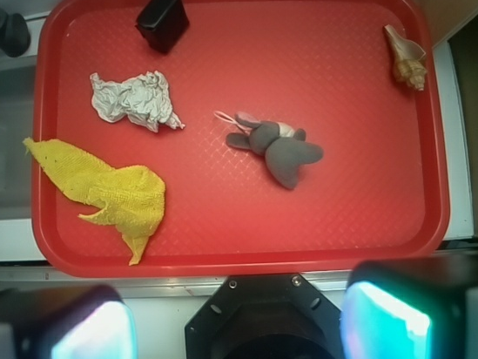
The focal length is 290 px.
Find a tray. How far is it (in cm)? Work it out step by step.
Pixel: (361, 103)
Endpoints: (33, 133), (442, 133)
Apparent size = 442 - 33 = 409 px
Physical size ≈ 40.8 cm
Depth = focal length * physical size / apparent size = 290 * 40.8 / 409 = 28.9 cm
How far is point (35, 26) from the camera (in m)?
0.29
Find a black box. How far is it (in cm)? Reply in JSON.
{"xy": [162, 18], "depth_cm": 25.0}
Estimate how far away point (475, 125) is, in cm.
28.5
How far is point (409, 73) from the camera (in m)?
0.27
